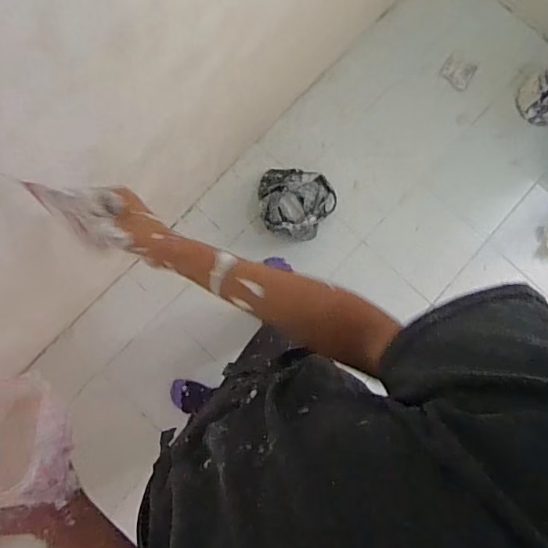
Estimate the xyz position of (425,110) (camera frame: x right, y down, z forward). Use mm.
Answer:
(556, -601, 1773)

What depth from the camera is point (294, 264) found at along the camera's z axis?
1.68 m

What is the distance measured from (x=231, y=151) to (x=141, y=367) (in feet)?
2.54

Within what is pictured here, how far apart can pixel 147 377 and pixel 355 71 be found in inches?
50.32

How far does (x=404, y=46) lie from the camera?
1.75 metres

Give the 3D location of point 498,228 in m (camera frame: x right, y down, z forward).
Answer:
(0.879, -0.178, 1.918)

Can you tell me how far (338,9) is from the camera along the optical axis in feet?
4.53

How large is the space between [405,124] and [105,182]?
124.8 cm

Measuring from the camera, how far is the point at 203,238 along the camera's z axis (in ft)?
5.31

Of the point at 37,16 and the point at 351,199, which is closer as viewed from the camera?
the point at 37,16

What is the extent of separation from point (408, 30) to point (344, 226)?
29.88 inches

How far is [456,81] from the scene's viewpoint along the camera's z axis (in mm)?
1885

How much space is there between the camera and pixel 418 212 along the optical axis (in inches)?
68.89

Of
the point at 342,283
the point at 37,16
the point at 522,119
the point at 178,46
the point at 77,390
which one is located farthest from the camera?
the point at 522,119

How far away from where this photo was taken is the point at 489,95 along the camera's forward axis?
73.91 inches

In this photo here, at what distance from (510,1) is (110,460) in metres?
2.28

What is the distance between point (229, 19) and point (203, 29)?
0.260 ft

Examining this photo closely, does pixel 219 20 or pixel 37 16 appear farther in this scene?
pixel 219 20

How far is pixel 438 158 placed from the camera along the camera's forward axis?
1781 millimetres

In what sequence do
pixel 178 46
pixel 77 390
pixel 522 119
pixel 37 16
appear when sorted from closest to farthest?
pixel 37 16 → pixel 178 46 → pixel 77 390 → pixel 522 119

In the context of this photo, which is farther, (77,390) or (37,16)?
(77,390)

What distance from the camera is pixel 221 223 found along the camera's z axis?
1653 mm

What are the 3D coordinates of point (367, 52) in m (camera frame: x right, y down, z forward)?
(0.334, -0.794, 1.709)
